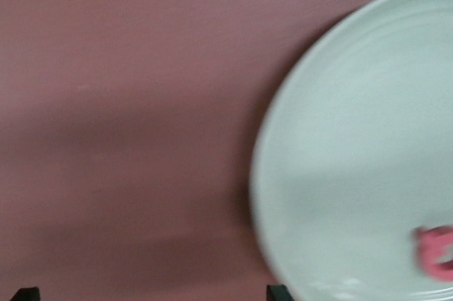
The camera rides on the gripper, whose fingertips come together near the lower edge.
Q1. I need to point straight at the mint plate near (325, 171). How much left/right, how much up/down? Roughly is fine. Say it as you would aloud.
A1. right four inches, up two inches

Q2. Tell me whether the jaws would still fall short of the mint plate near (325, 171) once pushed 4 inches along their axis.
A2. nope

